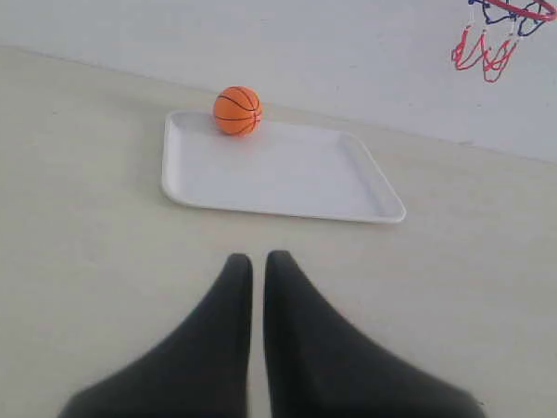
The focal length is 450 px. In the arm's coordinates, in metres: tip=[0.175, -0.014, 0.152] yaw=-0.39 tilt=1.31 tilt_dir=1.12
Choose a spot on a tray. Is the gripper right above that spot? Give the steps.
Tray: pixel (288, 172)
Where the gripper would land: below the picture
Offset right in the picture ≈ 0.077 m
Offset up in the picture ≈ 0.353 m
Picture right, in the arm's axes = (cos(yaw), sin(yaw)) = (cos(-0.39), sin(-0.39)) = (0.925, -0.380)
Picture up, in the arm's axes = (-sin(yaw), cos(yaw)) = (0.380, 0.925)
Move = offset right × picture right + offset up × picture up = 0.077 × (0.925, -0.380) + 0.353 × (0.380, 0.925) = (0.205, 0.297) m
Target = tip + move = (0.175, -0.014) + (0.205, 0.297) = (0.380, 0.283) m
Length of the move = √(0.205² + 0.297²) = 0.361 m
Lined up (within 0.02 m)? 0.361 ≥ 0.02, so no
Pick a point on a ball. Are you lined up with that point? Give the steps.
Ball: pixel (237, 109)
Where the gripper would land: below the picture
Offset right in the picture ≈ 0.007 m
Offset up in the picture ≈ 0.402 m
Picture right, in the arm's axes = (cos(yaw), sin(yaw)) = (cos(-0.39), sin(-0.39)) = (0.925, -0.380)
Picture up, in the arm's axes = (-sin(yaw), cos(yaw)) = (0.380, 0.925)
Move = offset right × picture right + offset up × picture up = 0.007 × (0.925, -0.380) + 0.402 × (0.380, 0.925) = (0.159, 0.369) m
Target = tip + move = (0.175, -0.014) + (0.159, 0.369) = (0.334, 0.355) m
Length of the move = √(0.159² + 0.369²) = 0.402 m
Lined up (within 0.02 m)? 0.402 ≥ 0.02, so no
